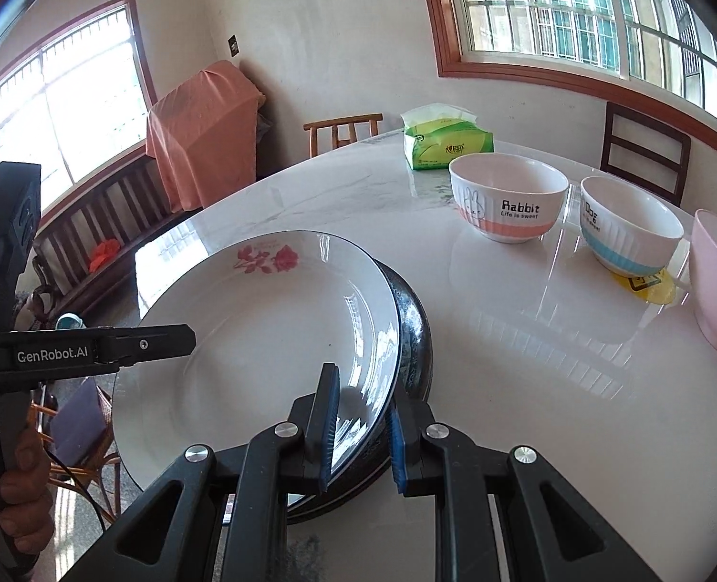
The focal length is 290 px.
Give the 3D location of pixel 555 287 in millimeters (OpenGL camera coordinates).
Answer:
(152, 4, -191)

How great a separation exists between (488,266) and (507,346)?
0.266 feet

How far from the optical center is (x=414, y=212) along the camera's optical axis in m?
0.31

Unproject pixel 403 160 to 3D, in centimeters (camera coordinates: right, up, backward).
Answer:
(7.6, 22.1, -46.3)

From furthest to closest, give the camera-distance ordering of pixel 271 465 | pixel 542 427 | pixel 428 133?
pixel 428 133, pixel 542 427, pixel 271 465

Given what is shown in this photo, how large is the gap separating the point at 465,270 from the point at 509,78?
1040 mm

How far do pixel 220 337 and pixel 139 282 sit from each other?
0.26m

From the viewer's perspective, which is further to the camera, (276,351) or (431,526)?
(276,351)

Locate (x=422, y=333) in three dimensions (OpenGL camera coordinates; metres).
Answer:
(0.032, -0.022, -0.146)

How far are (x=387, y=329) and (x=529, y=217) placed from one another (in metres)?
0.16

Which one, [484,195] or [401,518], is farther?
[484,195]

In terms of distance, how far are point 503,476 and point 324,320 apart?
116 millimetres

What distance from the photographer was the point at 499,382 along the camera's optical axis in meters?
0.14

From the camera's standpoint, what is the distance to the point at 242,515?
4.3 centimetres

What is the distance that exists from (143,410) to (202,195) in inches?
82.14

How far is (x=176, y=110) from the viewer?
155.4 cm

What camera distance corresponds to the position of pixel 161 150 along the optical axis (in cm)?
170.6

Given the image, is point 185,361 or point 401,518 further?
point 185,361

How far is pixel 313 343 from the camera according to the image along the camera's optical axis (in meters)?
0.15

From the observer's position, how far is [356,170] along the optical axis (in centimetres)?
45.6

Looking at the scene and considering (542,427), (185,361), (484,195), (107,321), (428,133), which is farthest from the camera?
(107,321)

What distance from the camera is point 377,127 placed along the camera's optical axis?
126.7cm

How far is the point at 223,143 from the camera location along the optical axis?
1.72 m
